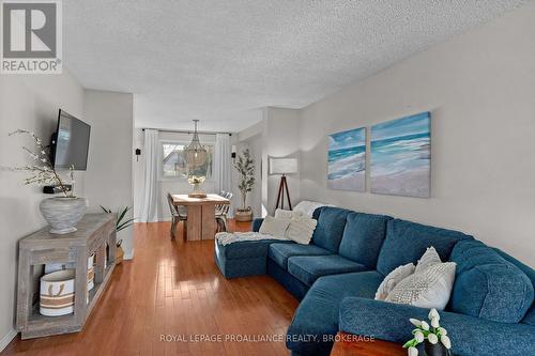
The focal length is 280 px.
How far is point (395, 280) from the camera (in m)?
1.891
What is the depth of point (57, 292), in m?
2.330
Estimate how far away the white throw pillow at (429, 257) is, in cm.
189.9
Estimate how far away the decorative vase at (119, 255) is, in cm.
398.2
